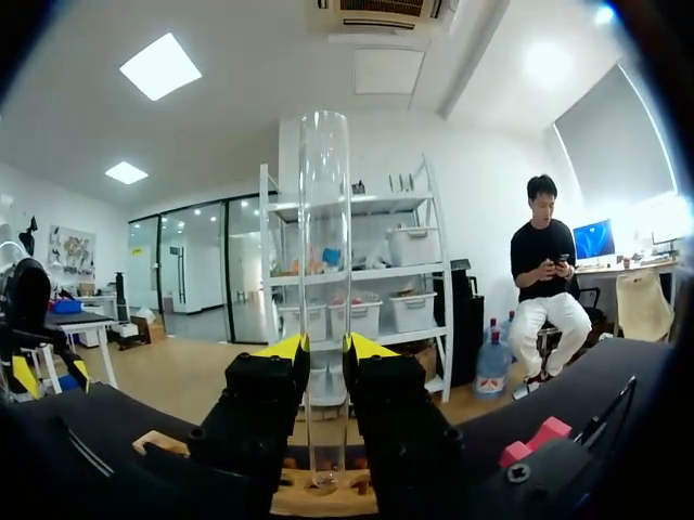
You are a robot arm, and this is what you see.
Prompt: Would the test tube near <325, 271> be farther from the viewpoint than point <165, 343>? Yes or no?
Response: No

Prompt: Let me know the depth of point <142, 308>.
Response: 2.91 metres

Prompt: Between point <217, 219> and point <334, 89>, what's closest to the camera?
Response: Point <334, 89>

Prompt: Quick sanity check: point <243, 200> more than 5 metres out from the camera? Yes or no?
Response: No

